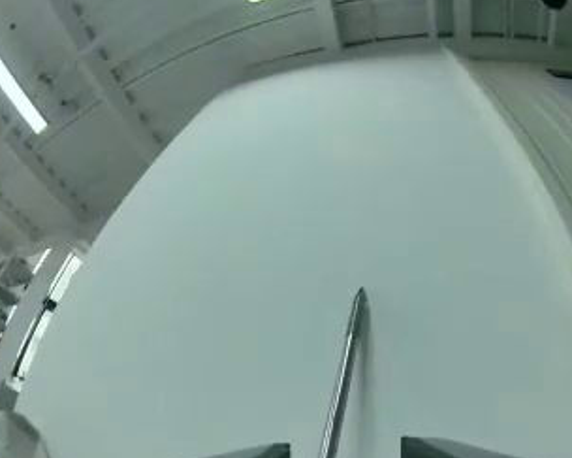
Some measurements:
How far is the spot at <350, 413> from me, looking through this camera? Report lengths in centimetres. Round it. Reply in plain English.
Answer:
The depth is 33 cm.
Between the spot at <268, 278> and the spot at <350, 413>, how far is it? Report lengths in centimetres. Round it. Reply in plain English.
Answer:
That's roughly 31 cm.
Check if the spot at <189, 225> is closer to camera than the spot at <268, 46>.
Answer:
Yes.
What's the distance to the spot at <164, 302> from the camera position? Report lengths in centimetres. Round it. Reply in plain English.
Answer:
Its depth is about 64 cm.
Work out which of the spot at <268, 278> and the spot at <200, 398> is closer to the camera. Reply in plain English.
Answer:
The spot at <200, 398> is in front.
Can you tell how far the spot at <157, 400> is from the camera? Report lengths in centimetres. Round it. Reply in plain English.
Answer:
Roughly 46 cm from the viewpoint.
